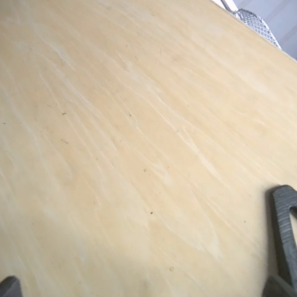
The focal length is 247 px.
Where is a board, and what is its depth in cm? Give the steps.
Position in the image: (112, 118)
Endpoints: (2, 278), (228, 13)
Size in the image = sqrt((228 - 2)^2 + (278 - 13)^2) = 348 px
Real size: about 28.6 cm
Distance = focal length * real size / size in the image = 247 * 28.6 / 348 = 20.3 cm
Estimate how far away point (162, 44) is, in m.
0.230
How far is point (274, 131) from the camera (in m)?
0.190
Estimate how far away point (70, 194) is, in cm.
19.5
